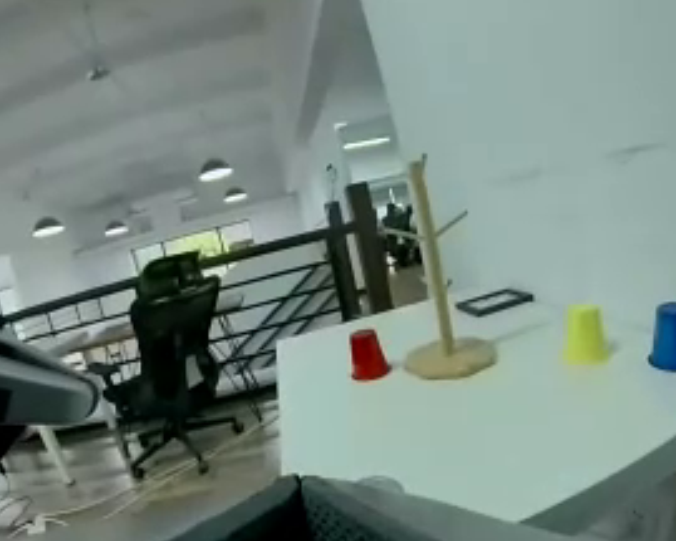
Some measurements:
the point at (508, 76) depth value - 73.5 cm
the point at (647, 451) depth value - 30.5 cm
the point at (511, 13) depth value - 65.5 cm
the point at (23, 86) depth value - 313.7 cm
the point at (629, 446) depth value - 32.2 cm
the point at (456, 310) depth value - 94.4 cm
